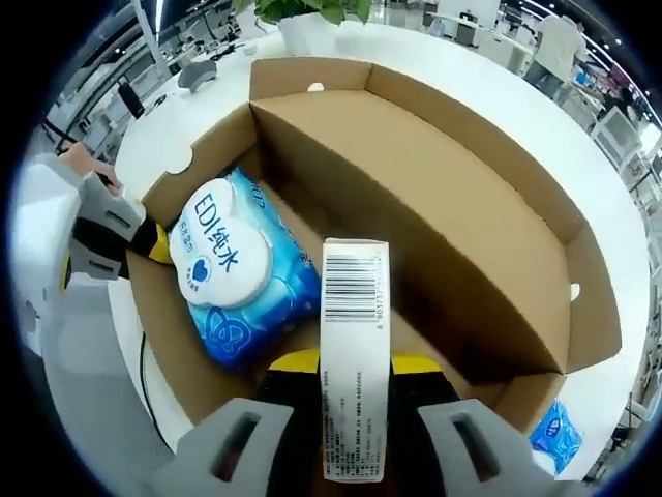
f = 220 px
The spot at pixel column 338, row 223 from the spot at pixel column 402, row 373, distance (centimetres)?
12.0 centimetres
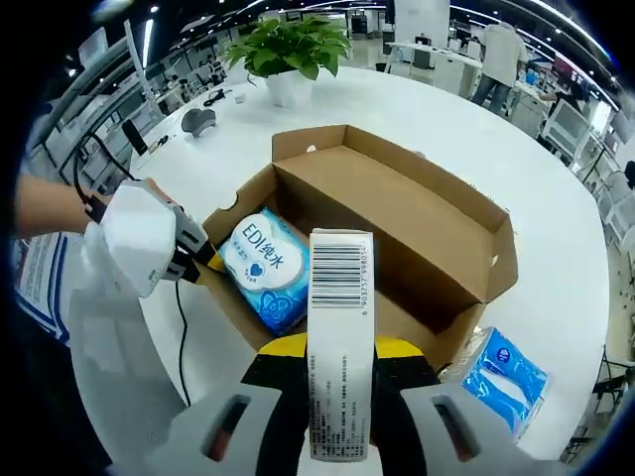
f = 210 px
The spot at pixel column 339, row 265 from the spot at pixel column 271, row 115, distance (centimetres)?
62.0 centimetres
